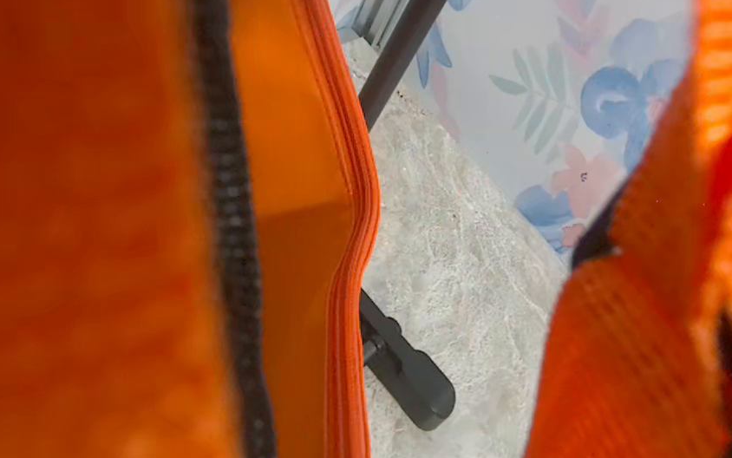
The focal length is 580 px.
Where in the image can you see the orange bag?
(294, 121)

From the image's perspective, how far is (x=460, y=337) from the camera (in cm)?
45.0

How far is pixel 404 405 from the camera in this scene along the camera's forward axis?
1.290 ft

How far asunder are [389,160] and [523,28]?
18.1 centimetres

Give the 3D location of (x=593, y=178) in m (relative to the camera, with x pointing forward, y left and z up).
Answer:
(0.562, -0.226, 0.047)

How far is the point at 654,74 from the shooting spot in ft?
1.59

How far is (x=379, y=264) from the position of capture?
1.498 feet

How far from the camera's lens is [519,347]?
469mm

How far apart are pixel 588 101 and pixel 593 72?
26 mm

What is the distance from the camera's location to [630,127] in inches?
20.41

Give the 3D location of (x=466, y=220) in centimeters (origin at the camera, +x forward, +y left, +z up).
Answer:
(52.0, -9.2, 0.7)

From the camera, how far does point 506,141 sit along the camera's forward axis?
61.1cm

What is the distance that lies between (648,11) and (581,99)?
93 millimetres

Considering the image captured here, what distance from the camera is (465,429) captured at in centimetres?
40.9
